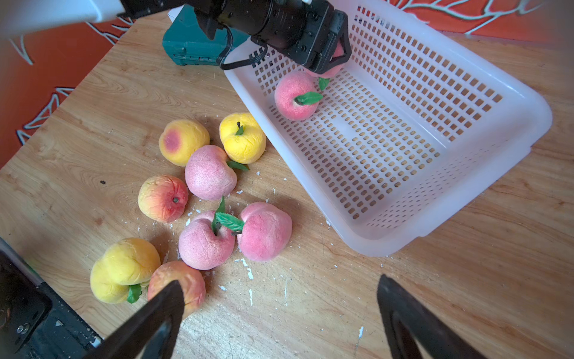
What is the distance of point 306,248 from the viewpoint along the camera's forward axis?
30.0cm

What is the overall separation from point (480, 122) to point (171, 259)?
484mm

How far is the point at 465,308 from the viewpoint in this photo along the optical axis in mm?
245

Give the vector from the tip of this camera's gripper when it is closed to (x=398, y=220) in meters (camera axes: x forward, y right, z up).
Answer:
(0.129, 0.130, 0.004)

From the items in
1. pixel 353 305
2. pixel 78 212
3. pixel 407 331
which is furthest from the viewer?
pixel 78 212

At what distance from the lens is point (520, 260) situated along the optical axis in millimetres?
253

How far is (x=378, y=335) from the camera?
249mm

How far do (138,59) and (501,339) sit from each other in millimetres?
855

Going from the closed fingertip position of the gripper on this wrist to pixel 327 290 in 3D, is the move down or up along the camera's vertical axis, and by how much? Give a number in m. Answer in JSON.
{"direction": "down", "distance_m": 0.096}

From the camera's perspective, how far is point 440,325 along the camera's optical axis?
6.6 centimetres

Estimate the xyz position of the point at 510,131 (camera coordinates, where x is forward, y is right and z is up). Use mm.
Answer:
(227, 260, 46)

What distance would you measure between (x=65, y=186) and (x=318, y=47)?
0.556 m

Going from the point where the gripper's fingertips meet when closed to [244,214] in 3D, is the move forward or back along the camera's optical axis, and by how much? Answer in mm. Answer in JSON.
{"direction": "forward", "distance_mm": 173}

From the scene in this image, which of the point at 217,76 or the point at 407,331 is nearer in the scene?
the point at 407,331

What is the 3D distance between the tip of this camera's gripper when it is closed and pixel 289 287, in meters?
0.213

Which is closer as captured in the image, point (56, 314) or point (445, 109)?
point (445, 109)

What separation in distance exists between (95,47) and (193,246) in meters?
0.701

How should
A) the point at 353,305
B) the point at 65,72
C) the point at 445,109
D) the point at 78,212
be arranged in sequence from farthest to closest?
the point at 65,72
the point at 78,212
the point at 445,109
the point at 353,305

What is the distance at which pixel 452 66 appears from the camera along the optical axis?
0.272 meters

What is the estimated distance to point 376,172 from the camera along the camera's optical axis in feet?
1.045

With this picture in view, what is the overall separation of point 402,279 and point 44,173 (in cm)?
72.2

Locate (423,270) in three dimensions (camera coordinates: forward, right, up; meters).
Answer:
(0.266, 0.189, -0.117)

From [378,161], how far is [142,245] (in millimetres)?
379

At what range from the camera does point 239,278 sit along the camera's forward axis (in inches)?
11.80

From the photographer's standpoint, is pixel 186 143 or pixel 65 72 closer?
pixel 186 143

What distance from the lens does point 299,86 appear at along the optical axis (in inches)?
12.41

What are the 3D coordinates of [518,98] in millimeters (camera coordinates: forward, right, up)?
(228, 270, 81)
